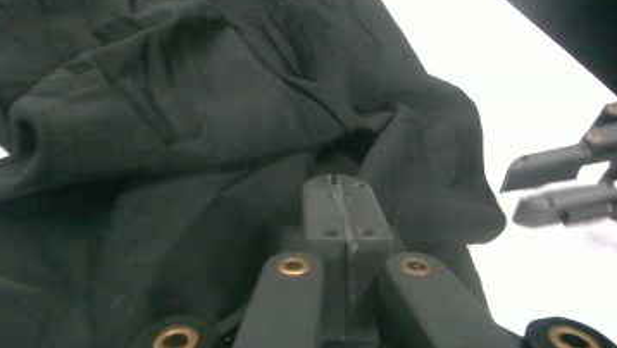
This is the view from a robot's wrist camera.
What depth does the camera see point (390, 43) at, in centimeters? Close to 27.0 cm.
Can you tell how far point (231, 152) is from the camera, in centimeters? The depth is 13.3 cm.
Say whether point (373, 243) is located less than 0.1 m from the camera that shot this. Yes
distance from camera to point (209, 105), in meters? 0.145 m or so.
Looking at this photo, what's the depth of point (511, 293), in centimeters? It's about 20.5 cm away.
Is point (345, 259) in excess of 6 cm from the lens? Yes
